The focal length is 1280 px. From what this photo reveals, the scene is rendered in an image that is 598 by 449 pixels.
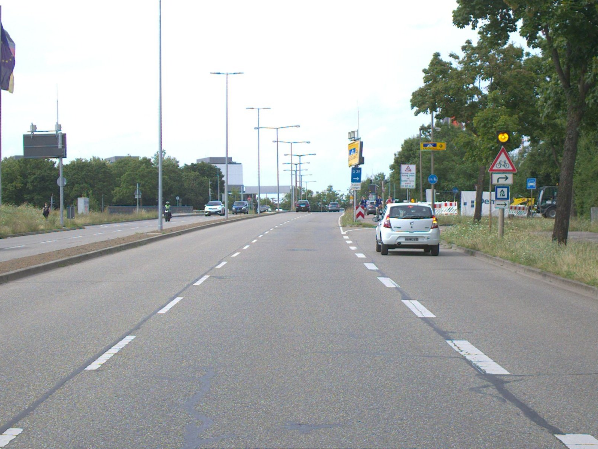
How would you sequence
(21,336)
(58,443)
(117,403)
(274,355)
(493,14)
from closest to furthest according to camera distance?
(58,443) → (117,403) → (274,355) → (21,336) → (493,14)

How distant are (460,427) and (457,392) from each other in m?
1.52

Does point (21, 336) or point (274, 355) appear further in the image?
point (21, 336)

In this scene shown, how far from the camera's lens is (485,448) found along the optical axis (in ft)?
26.9

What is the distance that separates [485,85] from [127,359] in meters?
45.2

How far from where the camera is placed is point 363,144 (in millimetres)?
76126

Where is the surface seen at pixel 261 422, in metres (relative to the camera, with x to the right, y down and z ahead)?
(-0.27, 1.39, 9.09)

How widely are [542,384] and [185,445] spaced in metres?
4.07

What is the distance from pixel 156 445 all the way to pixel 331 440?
115cm

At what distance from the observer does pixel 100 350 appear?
43.5 ft

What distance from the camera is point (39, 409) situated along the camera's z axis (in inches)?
376

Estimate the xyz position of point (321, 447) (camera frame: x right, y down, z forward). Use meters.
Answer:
(0.15, 1.41, 8.15)

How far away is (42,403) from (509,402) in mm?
3656

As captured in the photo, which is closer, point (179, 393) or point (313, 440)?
point (313, 440)

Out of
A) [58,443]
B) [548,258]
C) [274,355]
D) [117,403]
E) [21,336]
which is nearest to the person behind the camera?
[58,443]

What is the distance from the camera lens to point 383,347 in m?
13.9

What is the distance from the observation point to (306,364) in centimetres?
1231

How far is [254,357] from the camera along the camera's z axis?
41.8 ft

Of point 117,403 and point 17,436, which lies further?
point 117,403

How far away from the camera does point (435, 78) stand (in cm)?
5711

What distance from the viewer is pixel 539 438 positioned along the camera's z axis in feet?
28.0

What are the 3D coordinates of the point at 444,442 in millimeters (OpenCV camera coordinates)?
(950, 1415, 8371)

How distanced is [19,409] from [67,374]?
6.78 feet
